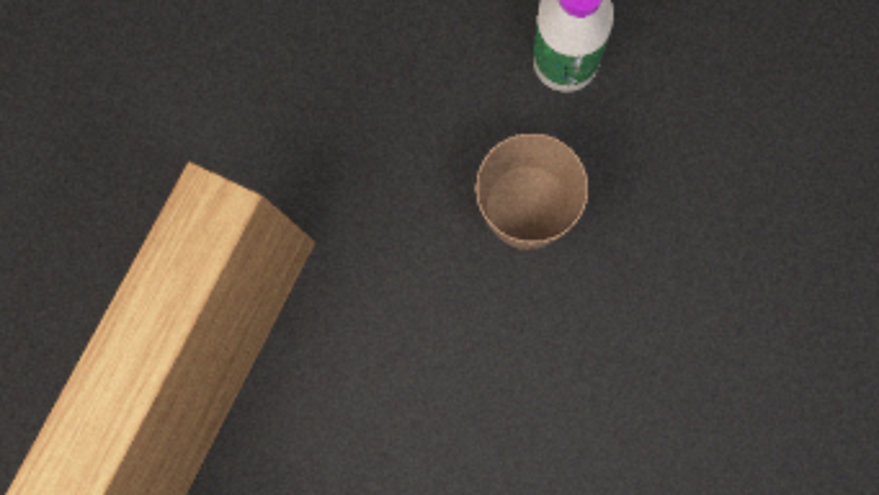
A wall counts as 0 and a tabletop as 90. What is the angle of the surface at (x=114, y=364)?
Approx. 90 deg.
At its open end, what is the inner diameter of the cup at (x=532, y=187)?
Approx. 7.6 centimetres.
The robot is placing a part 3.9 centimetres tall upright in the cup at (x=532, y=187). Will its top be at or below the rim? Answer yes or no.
Yes.
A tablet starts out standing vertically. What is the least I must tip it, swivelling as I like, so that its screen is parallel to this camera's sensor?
Approx. 81 deg.
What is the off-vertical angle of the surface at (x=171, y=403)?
Approx. 0 deg.
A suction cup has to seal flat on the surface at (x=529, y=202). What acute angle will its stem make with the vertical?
Approx. 0 deg.
